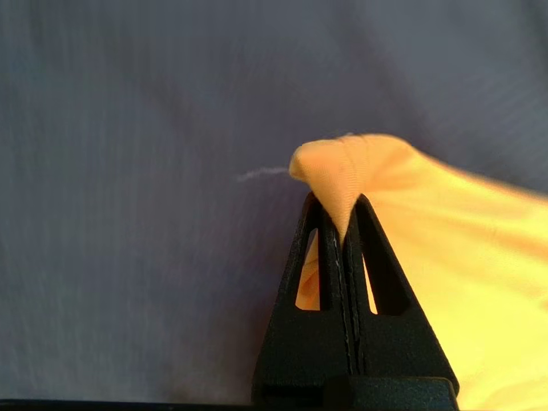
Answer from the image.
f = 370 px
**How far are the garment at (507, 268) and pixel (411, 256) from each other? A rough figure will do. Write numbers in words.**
five centimetres

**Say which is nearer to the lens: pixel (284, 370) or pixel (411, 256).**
pixel (284, 370)

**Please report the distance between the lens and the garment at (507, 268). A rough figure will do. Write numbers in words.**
eighteen centimetres

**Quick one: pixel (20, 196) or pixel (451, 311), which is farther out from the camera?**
pixel (451, 311)

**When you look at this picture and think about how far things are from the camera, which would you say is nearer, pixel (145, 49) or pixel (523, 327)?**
pixel (145, 49)

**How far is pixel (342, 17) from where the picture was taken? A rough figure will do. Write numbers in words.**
seventeen centimetres

